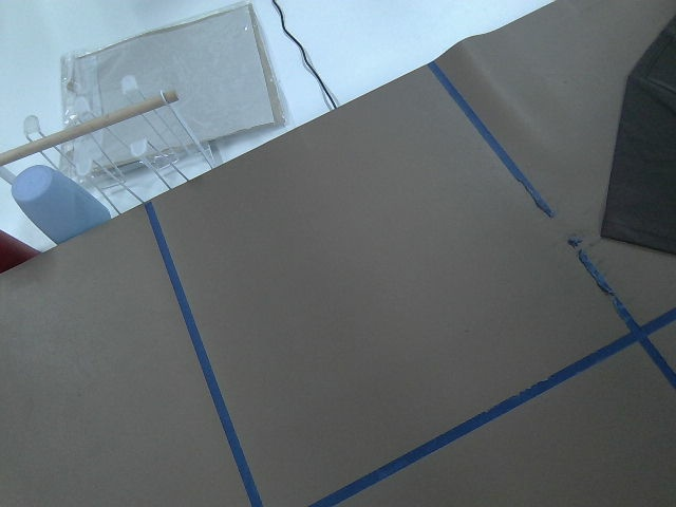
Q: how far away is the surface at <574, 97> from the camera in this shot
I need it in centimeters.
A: 58.7 cm
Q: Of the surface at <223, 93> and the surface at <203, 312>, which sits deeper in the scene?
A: The surface at <223, 93>
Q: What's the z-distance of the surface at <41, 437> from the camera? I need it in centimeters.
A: 51.8 cm
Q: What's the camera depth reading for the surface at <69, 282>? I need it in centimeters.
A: 58.4 cm
